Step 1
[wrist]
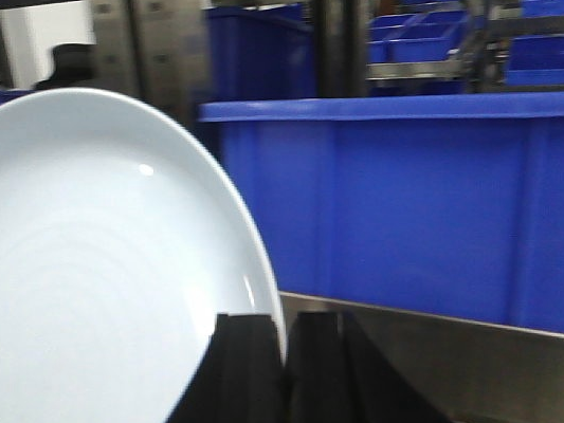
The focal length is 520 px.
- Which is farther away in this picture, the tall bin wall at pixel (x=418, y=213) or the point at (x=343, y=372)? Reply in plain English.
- The tall bin wall at pixel (x=418, y=213), I'd say.
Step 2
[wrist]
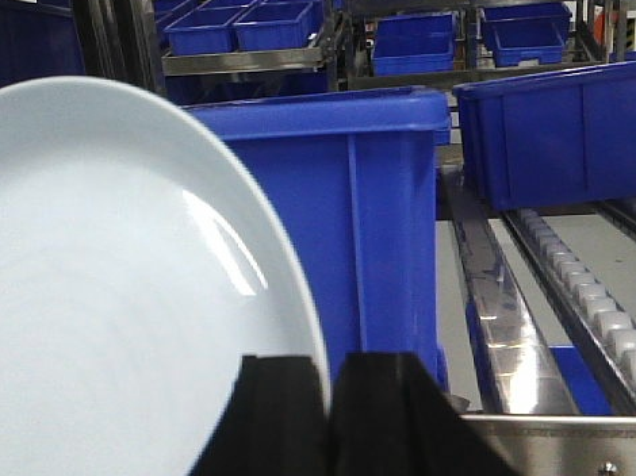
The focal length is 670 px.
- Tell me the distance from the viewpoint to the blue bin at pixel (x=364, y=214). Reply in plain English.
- The depth is 310 mm.
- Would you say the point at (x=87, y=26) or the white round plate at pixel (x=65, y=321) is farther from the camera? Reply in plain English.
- The point at (x=87, y=26), I'd say.
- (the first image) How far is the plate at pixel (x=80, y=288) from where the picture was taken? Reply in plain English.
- Approximately 176 mm.
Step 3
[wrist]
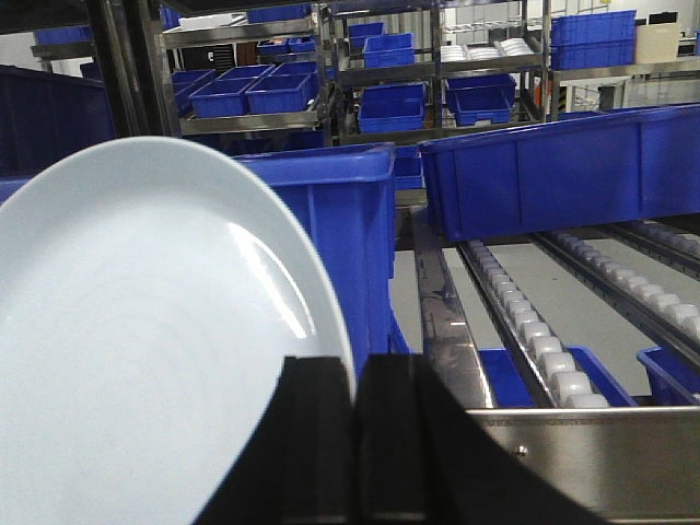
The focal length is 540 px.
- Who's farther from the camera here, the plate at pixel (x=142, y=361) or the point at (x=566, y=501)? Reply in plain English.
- The plate at pixel (x=142, y=361) sits farther back.
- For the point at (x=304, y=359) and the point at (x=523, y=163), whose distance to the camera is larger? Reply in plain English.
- The point at (x=523, y=163), it's more distant.
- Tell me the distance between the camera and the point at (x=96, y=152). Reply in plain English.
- It's roughly 164 mm from the lens.
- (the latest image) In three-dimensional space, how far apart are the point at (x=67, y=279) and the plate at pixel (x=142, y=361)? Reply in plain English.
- Straight line: 39 mm.
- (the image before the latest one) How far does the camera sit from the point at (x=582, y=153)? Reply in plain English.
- It's about 881 mm away.
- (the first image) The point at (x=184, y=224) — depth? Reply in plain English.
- Close to 166 mm.
